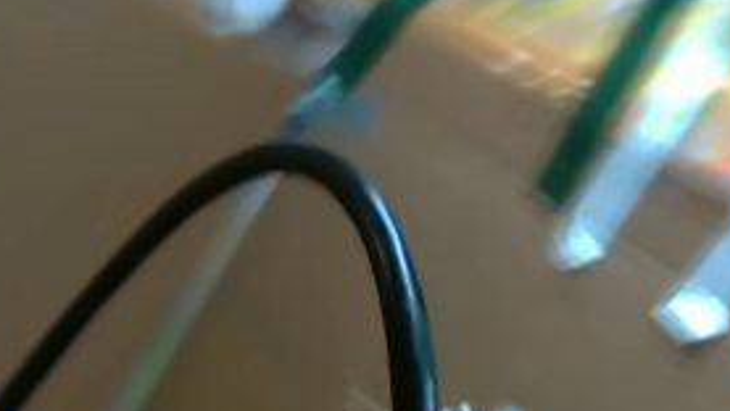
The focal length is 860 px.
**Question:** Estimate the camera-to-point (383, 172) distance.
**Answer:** 101.8 centimeters.

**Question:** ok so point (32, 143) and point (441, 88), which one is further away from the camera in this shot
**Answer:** Point (441, 88).

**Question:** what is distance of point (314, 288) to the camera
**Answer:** 103.2 centimeters.

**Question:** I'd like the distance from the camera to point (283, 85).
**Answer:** 95.2 centimeters.

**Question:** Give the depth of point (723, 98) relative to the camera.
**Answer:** 90.2 centimeters.

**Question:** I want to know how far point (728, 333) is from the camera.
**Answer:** 88.1 centimeters.

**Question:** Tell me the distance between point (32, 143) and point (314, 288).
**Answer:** 41.8 centimeters.

